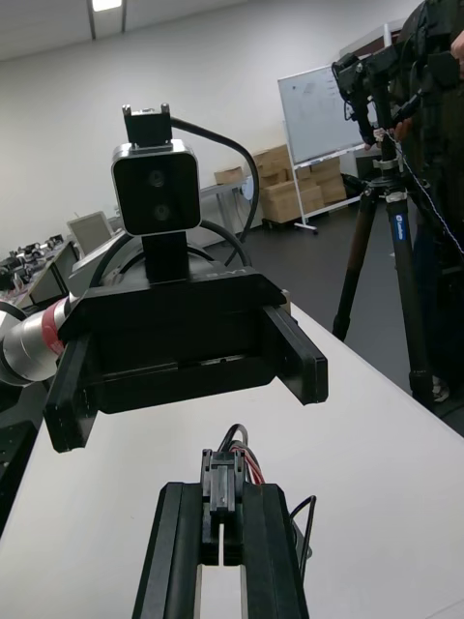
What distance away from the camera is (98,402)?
178mm

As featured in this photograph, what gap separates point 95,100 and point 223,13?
1.810m

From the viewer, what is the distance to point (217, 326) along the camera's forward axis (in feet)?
0.663

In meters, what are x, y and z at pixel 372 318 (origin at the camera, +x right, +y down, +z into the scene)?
(0.941, 0.052, 2.447)

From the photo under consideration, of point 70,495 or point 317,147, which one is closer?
point 70,495

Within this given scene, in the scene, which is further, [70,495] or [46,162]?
[46,162]

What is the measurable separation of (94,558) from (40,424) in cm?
212.0

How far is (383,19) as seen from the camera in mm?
4703

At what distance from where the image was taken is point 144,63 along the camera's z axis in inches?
171.43

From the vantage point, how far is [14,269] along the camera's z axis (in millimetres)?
2929

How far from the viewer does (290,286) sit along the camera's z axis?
326.0 cm

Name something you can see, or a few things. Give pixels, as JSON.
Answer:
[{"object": "black plug", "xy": [221, 481]}]

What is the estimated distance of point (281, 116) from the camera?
473.4 centimetres

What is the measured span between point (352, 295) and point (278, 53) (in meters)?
4.572

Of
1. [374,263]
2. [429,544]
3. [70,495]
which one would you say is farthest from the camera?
[374,263]

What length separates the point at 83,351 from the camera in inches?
6.61

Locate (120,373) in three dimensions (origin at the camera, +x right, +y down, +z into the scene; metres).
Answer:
(-0.055, 0.033, 0.196)

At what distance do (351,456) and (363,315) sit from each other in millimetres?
2090
